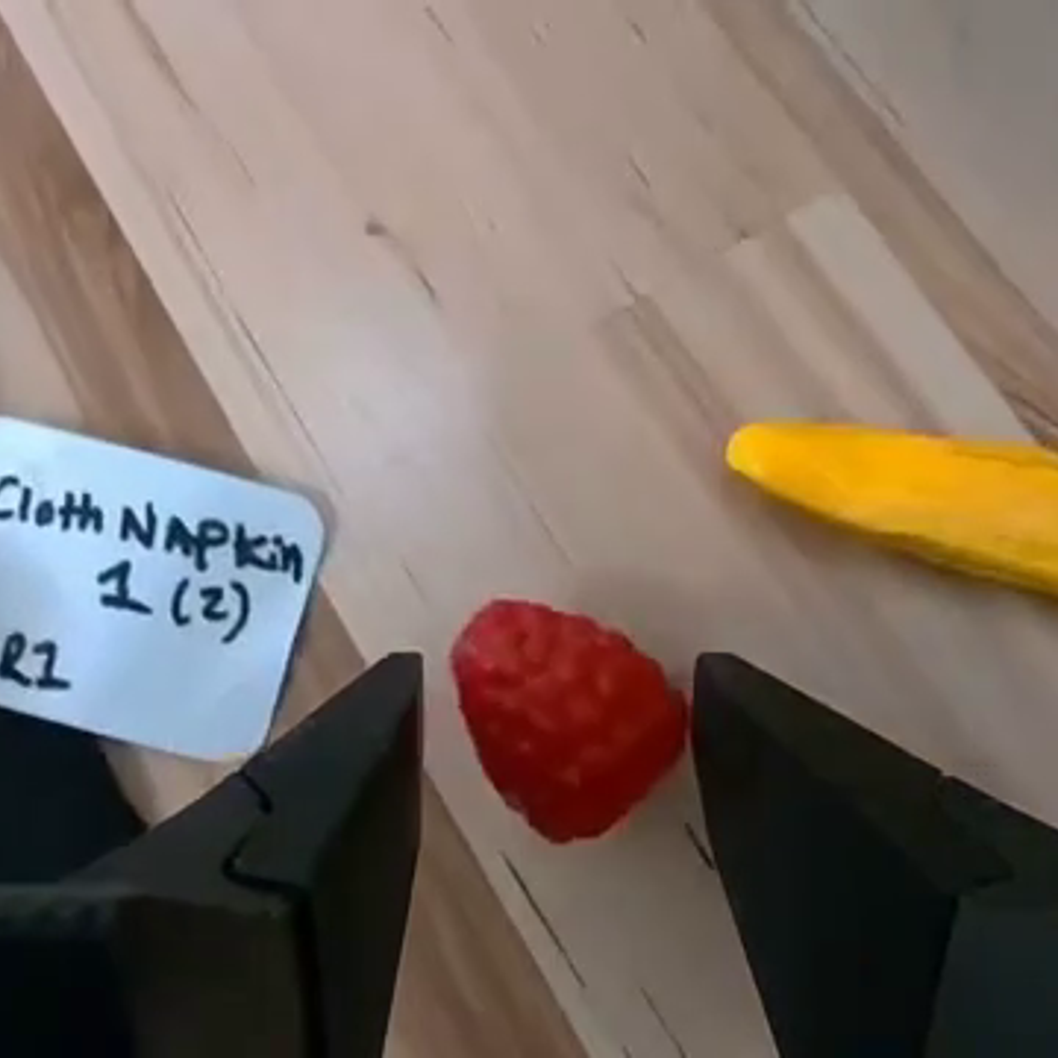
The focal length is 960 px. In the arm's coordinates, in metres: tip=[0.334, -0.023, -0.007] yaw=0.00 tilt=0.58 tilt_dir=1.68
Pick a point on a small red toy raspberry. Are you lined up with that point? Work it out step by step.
Small red toy raspberry: pixel (571, 712)
Spot straight below the gripper: (576, 703)
Gap right in the picture ≈ -0.001 m
Gap up in the picture ≈ -0.002 m
Picture right, in the arm's axes = (cos(yaw), sin(yaw)) = (cos(0.00), sin(0.00)) = (1.000, 0.000)
Picture up, in the arm's axes = (-sin(yaw), cos(yaw)) = (0.000, 1.000)
Move = gap right × picture right + gap up × picture up = -0.001 × (1.000, 0.000) + (-0.002) × (0.000, 1.000) = (-0.001, -0.002) m
Goal = tip + move = (0.334, -0.023) + (-0.001, -0.002) = (0.333, -0.025) m
Length of the move = √((-0.001)² + (-0.002)²) = 0.002 m
Lined up (within 0.02 m)? 0.002 < 0.02, so yes
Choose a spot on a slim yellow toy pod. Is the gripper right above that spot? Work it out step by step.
Slim yellow toy pod: pixel (1021, 518)
Spot straight below the gripper: (576, 703)
Gap right in the picture ≈ 0.051 m
Gap up in the picture ≈ 0.020 m
Picture right, in the arm's axes = (cos(yaw), sin(yaw)) = (cos(0.00), sin(0.00)) = (1.000, 0.000)
Picture up, in the arm's axes = (-sin(yaw), cos(yaw)) = (0.000, 1.000)
Move = gap right × picture right + gap up × picture up = 0.051 × (1.000, 0.000) + 0.020 × (0.000, 1.000) = (0.051, 0.020) m
Goal = tip + move = (0.334, -0.023) + (0.051, 0.020) = (0.385, -0.003) m
Length of the move = √(0.051² + 0.020²) = 0.055 m
Lined up (within 0.02 m)? 0.055 ≥ 0.02, so no
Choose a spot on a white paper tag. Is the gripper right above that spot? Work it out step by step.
White paper tag: pixel (116, 583)
Spot straight below the gripper: (576, 703)
Gap right in the picture ≈ -0.058 m
Gap up in the picture ≈ 0.016 m
Picture right, in the arm's axes = (cos(yaw), sin(yaw)) = (cos(0.00), sin(0.00)) = (1.000, 0.000)
Picture up, in the arm's axes = (-sin(yaw), cos(yaw)) = (0.000, 1.000)
Move = gap right × picture right + gap up × picture up = -0.058 × (1.000, 0.000) + 0.016 × (0.000, 1.000) = (-0.058, 0.016) m
Goal = tip + move = (0.334, -0.023) + (-0.058, 0.016) = (0.276, -0.007) m
Length of the move = √((-0.058)² + 0.016²) = 0.060 m
Lined up (within 0.02 m)? 0.060 ≥ 0.02, so no
